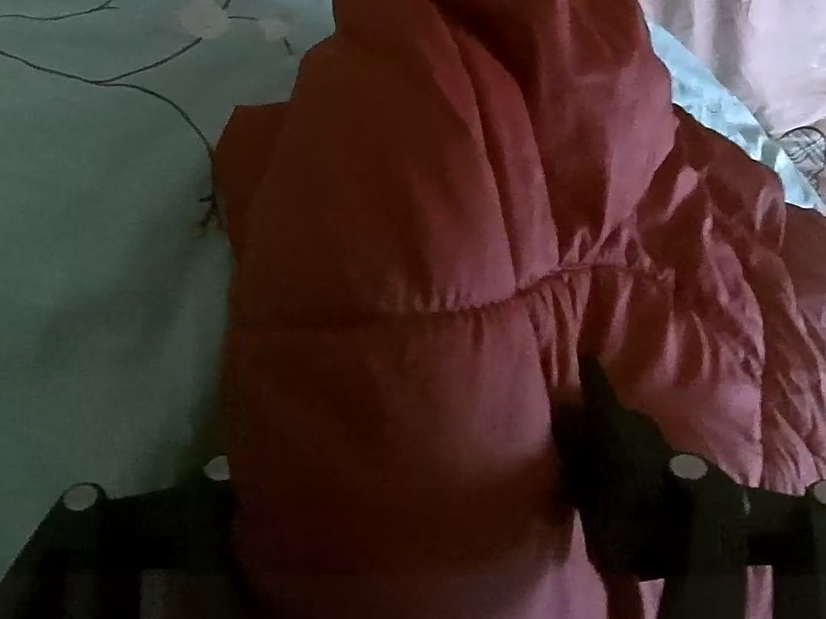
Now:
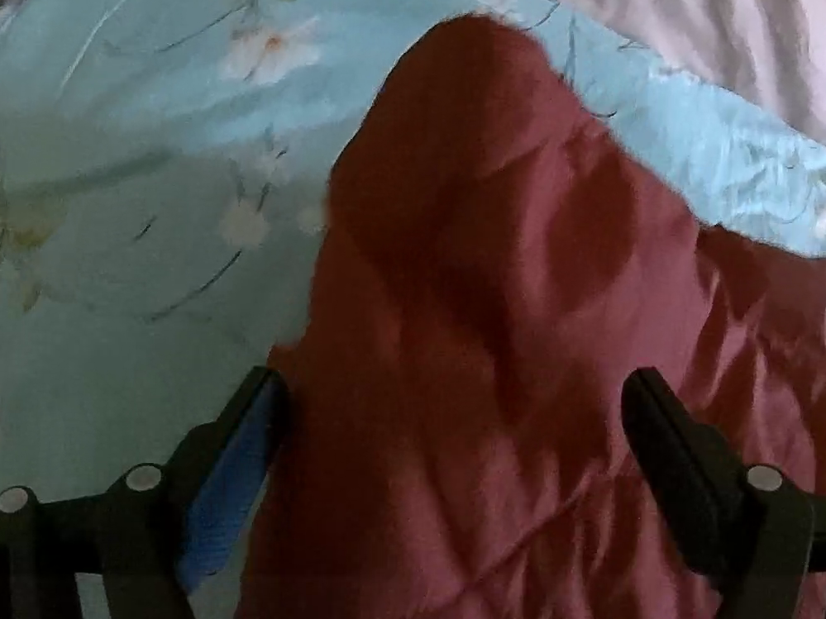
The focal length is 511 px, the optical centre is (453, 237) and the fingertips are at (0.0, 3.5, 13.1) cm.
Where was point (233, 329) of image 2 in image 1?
[181, 108]
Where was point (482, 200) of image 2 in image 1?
out of view
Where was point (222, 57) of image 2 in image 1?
out of view
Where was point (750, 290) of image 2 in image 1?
[699, 153]
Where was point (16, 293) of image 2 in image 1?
out of view
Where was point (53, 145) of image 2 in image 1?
out of view
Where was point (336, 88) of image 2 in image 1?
out of view
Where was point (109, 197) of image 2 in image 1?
out of view
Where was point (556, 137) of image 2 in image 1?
out of view
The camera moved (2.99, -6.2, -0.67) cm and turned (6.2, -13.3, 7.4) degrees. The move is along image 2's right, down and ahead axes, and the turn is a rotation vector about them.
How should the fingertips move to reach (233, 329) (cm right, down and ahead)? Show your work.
Match in image 1: (181, 108)
Lens distortion: too large to triangulate
Depth ≈ 21.8 cm
Right of the camera ≈ -10.2 cm
Down from the camera ≈ 4.2 cm
Offset = (right, down, depth) − fingertips = (-10.2, 4.2, 21.8) − (0.0, 3.5, 13.1) = (-10.2, 0.7, 8.7) cm
Between the fingers? no
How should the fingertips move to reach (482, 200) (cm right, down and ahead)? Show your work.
Match in image 1: out of view, so can't triangulate
Depth ≈ 13.3 cm
Right of the camera = (x − centre x) × depth / focal length = (482 − 453) × 13.3 / 511 = 0.8 cm
Down from the camera = (y − centre y) × depth / focal length = (200 − 237) × 13.3 / 511 = -1.0 cm
Offset = (right, down, depth) − fingertips = (0.8, -1.0, 13.3) − (0.0, 3.5, 13.1) = (0.8, -4.5, 0.2) cm
Between the fingers? no
